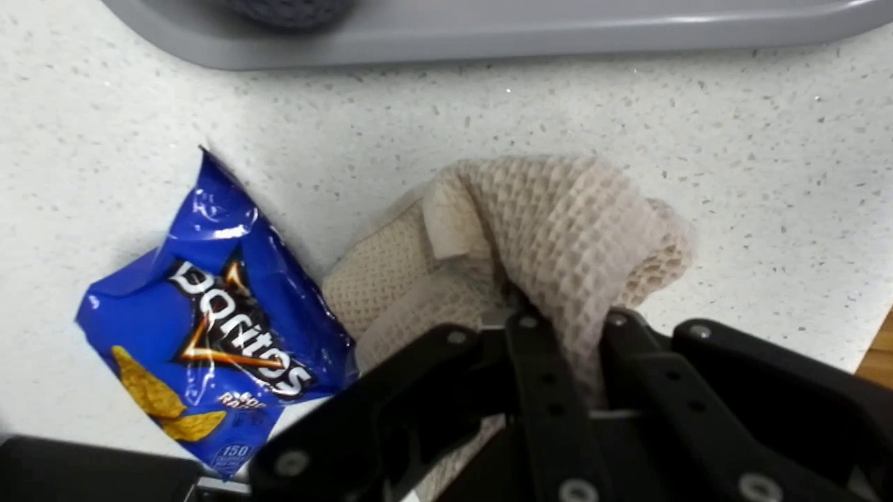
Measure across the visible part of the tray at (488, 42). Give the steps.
True size ≈ 24.6 cm
Opposite edges: (140, 35), (853, 35)
Size in the image = 853 - 140 = 713 px
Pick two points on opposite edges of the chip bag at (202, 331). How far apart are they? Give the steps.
True size ≈ 10.6 cm
Opposite edges: (129, 393), (292, 258)
Size in the image = √((292 - 129)² + (393 - 258)²) = 212 px
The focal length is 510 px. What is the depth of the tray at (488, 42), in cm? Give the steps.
Distance from the camera = focal length · true size / size in the image = 510 · 24.6 / 713 = 17.6 cm
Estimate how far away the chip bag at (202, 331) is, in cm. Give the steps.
Distance from the camera = focal length · true size / size in the image = 510 · 10.6 / 212 = 25.5 cm
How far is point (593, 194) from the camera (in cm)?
14.0
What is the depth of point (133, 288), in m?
0.234
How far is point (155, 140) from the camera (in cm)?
23.7
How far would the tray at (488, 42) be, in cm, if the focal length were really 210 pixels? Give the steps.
Distance from the camera = focal length · true size / size in the image = 210 · 24.6 / 713 = 7.2 cm
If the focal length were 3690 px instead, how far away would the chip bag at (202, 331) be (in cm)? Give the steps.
Distance from the camera = focal length · true size / size in the image = 3690 · 10.6 / 212 = 184.5 cm
